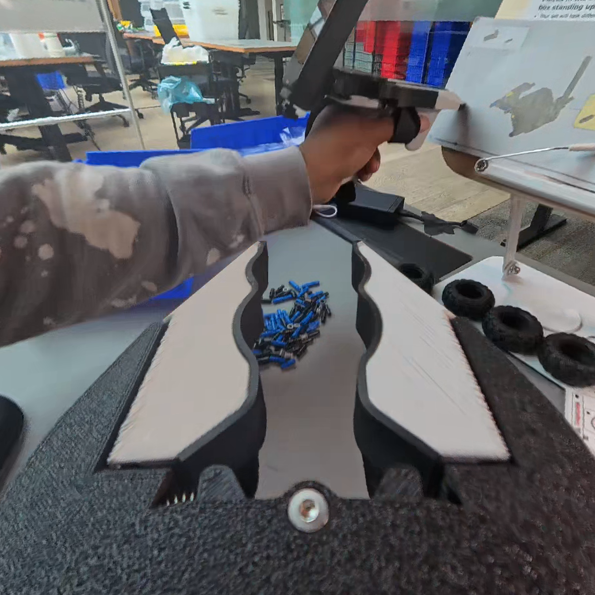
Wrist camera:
Q: Let me know the depth of the blue bin at (246, 136).
Options: 264.2 cm | 76.1 cm | 141.8 cm
A: 76.1 cm
Q: quick check: pixel (564, 190) or pixel (405, 384) closer to cam?
Options: pixel (405, 384) | pixel (564, 190)
A: pixel (405, 384)
Q: The booklet at (577, 95) — depth?
Options: 8.4 cm | 51.9 cm | 28.3 cm | 15.4 cm
A: 28.3 cm
Q: How far does pixel (463, 473) lie from the point of view of this shot?
Options: 14.9 cm | 9.5 cm | 6.1 cm | 3.9 cm
A: 6.1 cm
Q: What is the depth value of pixel (483, 355)?
Options: 1.4 cm | 2.5 cm | 4.5 cm | 8.2 cm
A: 8.2 cm
Q: If I'm looking through this camera, how far away is pixel (328, 218)?
Options: 61.1 cm | 115.2 cm | 217.1 cm | 32.4 cm
A: 61.1 cm
Q: Which sits further from the lens, pixel (362, 400) or pixel (339, 356)?
Options: pixel (362, 400) | pixel (339, 356)
A: pixel (339, 356)
Q: What's the length of the vector from the booklet at (577, 95) to the blue bin at (246, 136)?
Options: 113.5 cm | 61.6 cm
A: 61.6 cm
